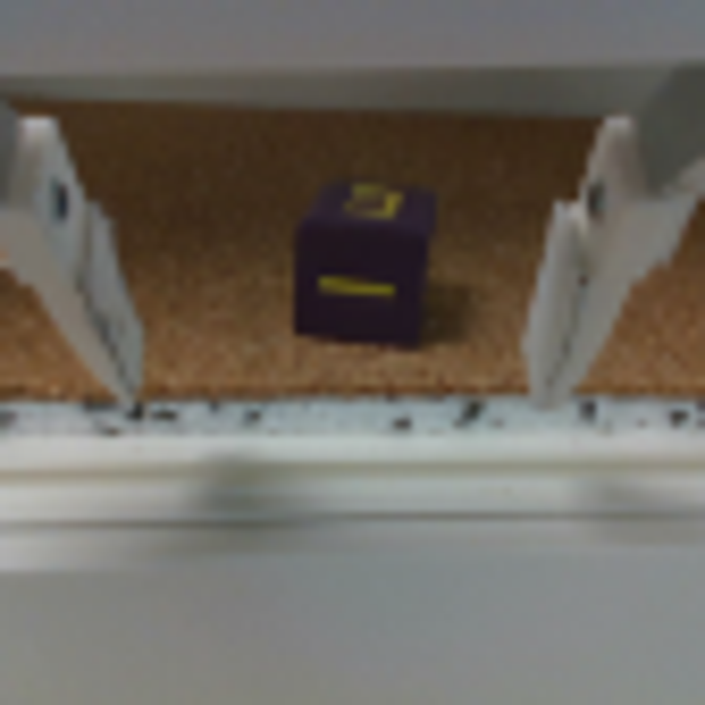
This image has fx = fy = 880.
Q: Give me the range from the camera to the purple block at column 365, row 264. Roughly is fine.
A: It's about 9 inches away.
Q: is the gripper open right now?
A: yes, its two jaws are spread apart.
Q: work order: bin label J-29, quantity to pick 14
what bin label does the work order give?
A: the work order gives bin label J-29.
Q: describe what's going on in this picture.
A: a gripper with two pale jaws is held open over a brown, speckled surface that looks like cork. a small dark cube with yellow markings sits between the jaws. in front of it there's a speckled white edge and some plain pale surfaces.
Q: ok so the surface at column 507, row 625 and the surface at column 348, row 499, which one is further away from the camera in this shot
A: The more distant is the surface at column 348, row 499.
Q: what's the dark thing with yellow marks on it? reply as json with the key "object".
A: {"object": "cube"}
